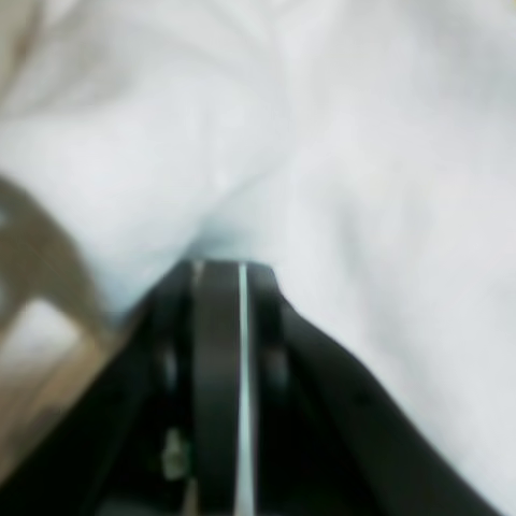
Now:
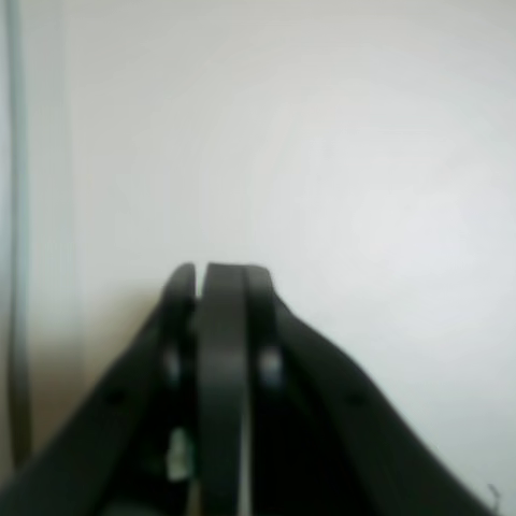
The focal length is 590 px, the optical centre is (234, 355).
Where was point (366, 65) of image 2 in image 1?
out of view
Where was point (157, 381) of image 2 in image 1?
on the gripper
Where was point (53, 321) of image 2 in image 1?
out of view
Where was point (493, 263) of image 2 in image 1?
out of view
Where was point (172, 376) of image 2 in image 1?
on the gripper
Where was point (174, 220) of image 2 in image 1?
out of view
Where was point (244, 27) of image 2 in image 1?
out of view
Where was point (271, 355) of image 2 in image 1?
on the gripper
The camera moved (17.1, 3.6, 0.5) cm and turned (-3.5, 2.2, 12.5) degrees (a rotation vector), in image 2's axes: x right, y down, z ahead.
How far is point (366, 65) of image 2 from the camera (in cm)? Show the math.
Match in image 1: out of view, so can't triangulate
Depth ≈ 13.9 cm
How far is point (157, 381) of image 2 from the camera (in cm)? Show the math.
Match in image 1: it moves with the camera, so can't triangulate
Depth ≈ 8.8 cm
